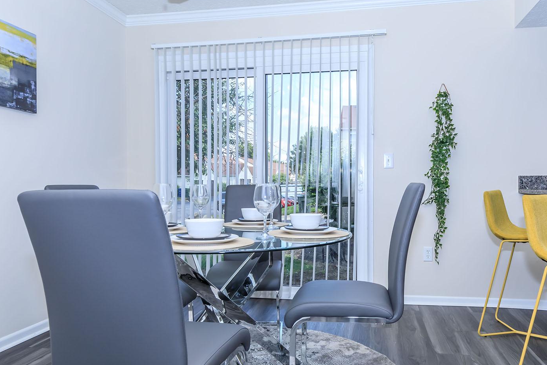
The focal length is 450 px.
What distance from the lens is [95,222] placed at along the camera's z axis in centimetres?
112

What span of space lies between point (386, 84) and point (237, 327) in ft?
8.83

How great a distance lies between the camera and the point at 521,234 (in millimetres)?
2739

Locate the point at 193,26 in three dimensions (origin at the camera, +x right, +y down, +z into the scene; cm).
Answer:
(-70, -138, 405)

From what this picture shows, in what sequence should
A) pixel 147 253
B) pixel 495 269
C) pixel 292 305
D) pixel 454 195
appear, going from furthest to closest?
pixel 454 195 > pixel 495 269 > pixel 292 305 > pixel 147 253

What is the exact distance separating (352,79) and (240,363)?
272cm

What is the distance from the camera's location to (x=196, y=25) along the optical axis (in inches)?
159

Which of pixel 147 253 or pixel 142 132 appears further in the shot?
pixel 142 132

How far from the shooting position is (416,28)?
3.61m

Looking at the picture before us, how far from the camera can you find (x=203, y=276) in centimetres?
194

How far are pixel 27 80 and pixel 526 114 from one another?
11.6ft

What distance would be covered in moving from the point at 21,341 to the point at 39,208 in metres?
2.13

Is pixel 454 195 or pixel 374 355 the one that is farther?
pixel 454 195

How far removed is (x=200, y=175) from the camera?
3950mm

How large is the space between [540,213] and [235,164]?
2.44 metres

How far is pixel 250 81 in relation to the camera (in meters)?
3.91

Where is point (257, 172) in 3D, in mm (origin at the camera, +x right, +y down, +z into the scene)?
(-134, -82, 3851)

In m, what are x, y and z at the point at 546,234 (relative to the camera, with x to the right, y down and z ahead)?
(1.27, 0.24, 2.04)

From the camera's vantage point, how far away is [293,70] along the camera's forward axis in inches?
150

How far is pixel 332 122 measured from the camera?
3717 millimetres

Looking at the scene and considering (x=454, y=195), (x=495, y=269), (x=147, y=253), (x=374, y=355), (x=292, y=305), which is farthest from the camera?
(x=454, y=195)

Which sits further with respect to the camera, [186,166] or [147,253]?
[186,166]

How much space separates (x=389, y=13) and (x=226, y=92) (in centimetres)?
149
